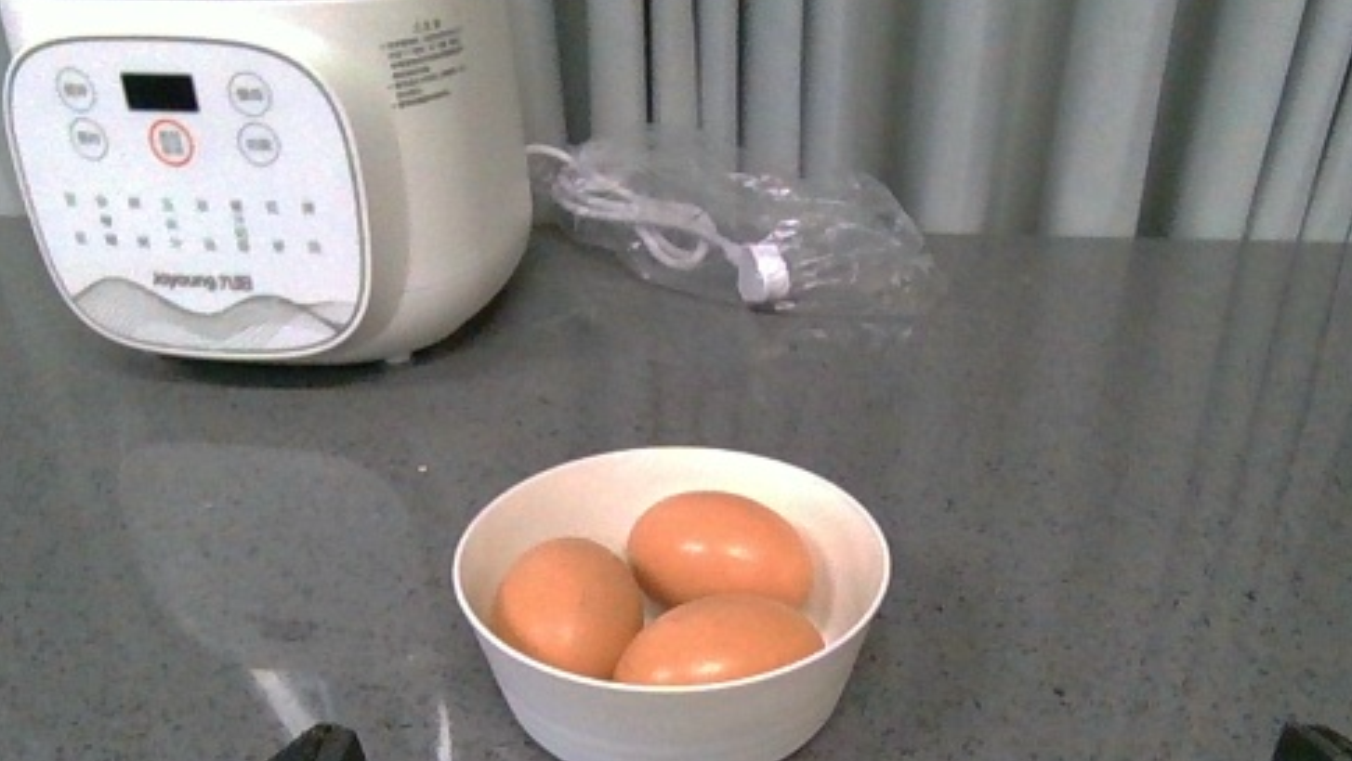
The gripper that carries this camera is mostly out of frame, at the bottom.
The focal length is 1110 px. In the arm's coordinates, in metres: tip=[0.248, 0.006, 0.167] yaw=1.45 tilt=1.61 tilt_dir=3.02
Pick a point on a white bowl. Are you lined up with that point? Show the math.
White bowl: at (620, 731)
Where the gripper would land if it went straight down: below the picture
Error right in the picture ≈ -0.032 m
Error up in the picture ≈ 0.136 m
Picture right, in the arm's axes = (cos(yaw), sin(yaw)) = (cos(1.45), sin(1.45)) = (0.121, 0.993)
Picture up, in the arm's axes = (-sin(yaw), cos(yaw)) = (-0.993, 0.121)
Move = error right · picture right + error up · picture up = -0.032 · (0.121, 0.993) + 0.136 · (-0.993, 0.121) = (-0.139, -0.015) m
New position = tip + move = (0.248, 0.006) + (-0.139, -0.015) = (0.109, -0.009) m
Length of the move = √((-0.139)² + (-0.015)²) = 0.140 m
Lined up (within 0.02 m)? 0.140 ≥ 0.02, so no
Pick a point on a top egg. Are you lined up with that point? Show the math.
Top egg: at (706, 542)
Where the gripper would land if it went straight down: below the picture
Error right in the picture ≈ -0.011 m
Error up in the picture ≈ 0.205 m
Picture right, in the arm's axes = (cos(yaw), sin(yaw)) = (cos(1.45), sin(1.45)) = (0.121, 0.993)
Picture up, in the arm's axes = (-sin(yaw), cos(yaw)) = (-0.993, 0.121)
Move = error right · picture right + error up · picture up = -0.011 · (0.121, 0.993) + 0.205 · (-0.993, 0.121) = (-0.205, 0.014) m
New position = tip + move = (0.248, 0.006) + (-0.205, 0.014) = (0.043, 0.020) m
Length of the move = √((-0.205)² + 0.014²) = 0.205 m
Lined up (within 0.02 m)? 0.205 ≥ 0.02, so no
